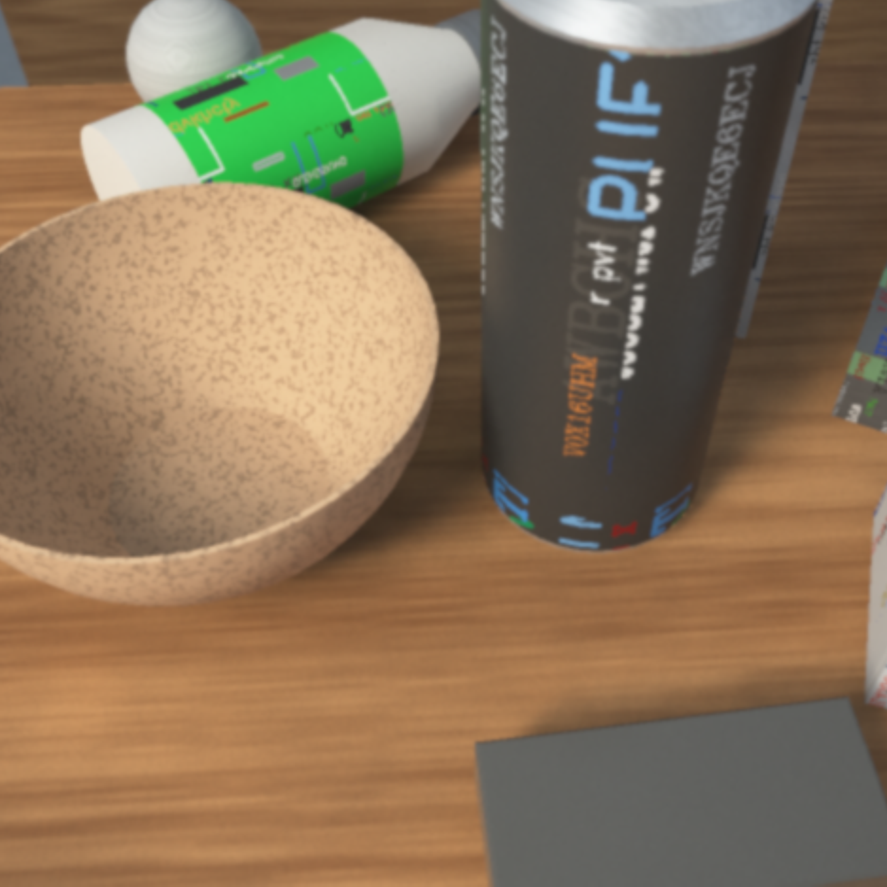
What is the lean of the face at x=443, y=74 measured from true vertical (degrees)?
34°
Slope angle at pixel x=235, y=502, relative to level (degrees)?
0°
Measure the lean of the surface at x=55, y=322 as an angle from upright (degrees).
26°
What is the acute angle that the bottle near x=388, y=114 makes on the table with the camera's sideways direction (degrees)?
37°
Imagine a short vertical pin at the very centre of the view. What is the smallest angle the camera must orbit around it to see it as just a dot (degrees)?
40°
